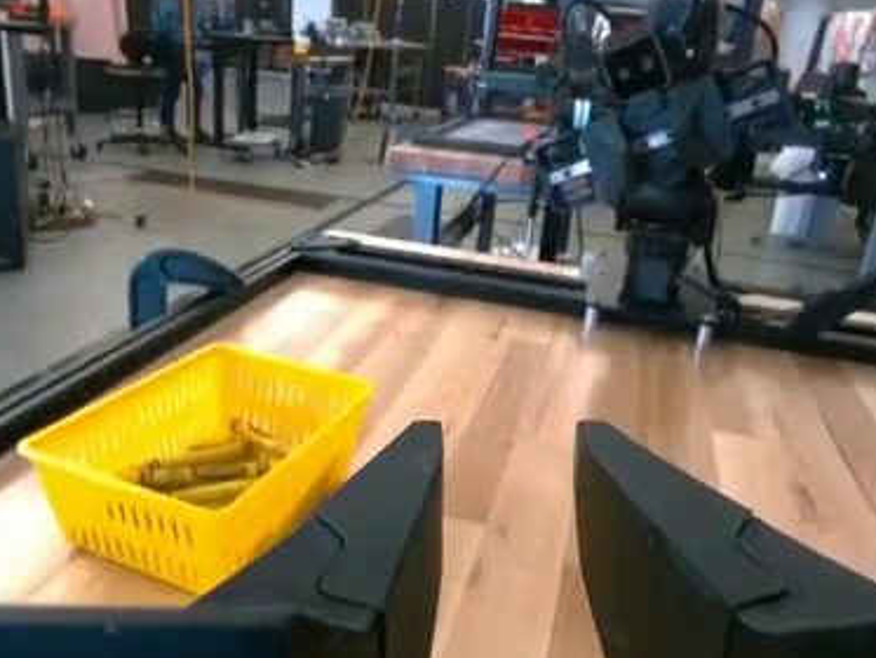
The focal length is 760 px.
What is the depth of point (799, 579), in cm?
6.2
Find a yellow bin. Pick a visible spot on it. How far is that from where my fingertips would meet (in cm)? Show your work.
Where the fingertips would meet: pixel (517, 461), depth ≈ 11.0 cm
Yellow bin: pixel (189, 544), depth ≈ 32.5 cm
Ahead = object depth - fingertip depth = 32.5 - 11.0 = 21.5 cm
Right of the fingertips ≈ -12.1 cm
Down from the fingertips ≈ 7.3 cm
Straight-line distance = √(ahead² + right² + down²) = √(21.5² + (-12.1)² + 7.3²) = 25.7 cm
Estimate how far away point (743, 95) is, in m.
0.551
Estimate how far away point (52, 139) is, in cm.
490.2
